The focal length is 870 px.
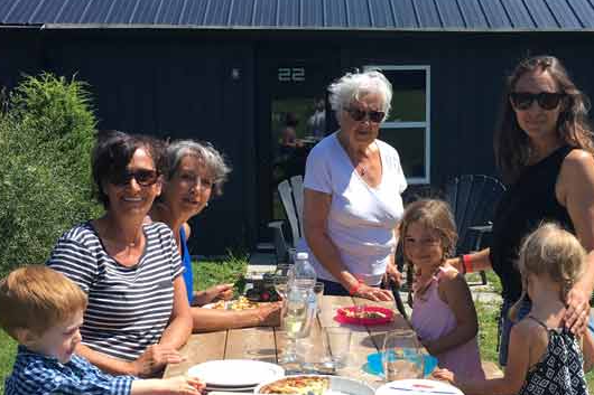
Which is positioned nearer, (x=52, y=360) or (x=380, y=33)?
(x=52, y=360)

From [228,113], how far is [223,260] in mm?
1704

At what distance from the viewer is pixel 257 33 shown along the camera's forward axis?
9719mm

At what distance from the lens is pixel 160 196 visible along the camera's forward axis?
4021 millimetres

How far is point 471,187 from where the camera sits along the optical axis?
9.55 metres

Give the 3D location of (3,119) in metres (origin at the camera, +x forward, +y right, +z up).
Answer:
(7.66, -2.49, 0.67)

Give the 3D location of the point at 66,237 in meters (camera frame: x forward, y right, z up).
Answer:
(2.95, -0.76, -0.14)

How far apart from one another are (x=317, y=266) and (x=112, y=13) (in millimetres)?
6918

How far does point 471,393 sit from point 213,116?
782 centimetres

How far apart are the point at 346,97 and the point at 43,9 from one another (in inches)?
288

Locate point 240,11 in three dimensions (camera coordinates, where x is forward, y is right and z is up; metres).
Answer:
(10.06, -0.64, 2.13)

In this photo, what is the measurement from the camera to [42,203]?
23.2 feet

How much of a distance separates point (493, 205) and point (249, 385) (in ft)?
24.6

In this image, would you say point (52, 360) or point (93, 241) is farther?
point (93, 241)

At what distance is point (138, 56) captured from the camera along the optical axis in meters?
10.1

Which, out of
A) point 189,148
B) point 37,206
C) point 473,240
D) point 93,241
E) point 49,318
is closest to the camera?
point 49,318

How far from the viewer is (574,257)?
2543 millimetres

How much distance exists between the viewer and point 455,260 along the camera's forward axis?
351cm

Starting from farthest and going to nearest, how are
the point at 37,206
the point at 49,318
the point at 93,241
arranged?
the point at 37,206
the point at 93,241
the point at 49,318

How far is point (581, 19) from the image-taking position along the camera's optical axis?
9.95 meters

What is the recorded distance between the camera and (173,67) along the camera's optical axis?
10110 mm

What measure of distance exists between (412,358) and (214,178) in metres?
1.76

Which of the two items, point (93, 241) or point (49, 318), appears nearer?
point (49, 318)
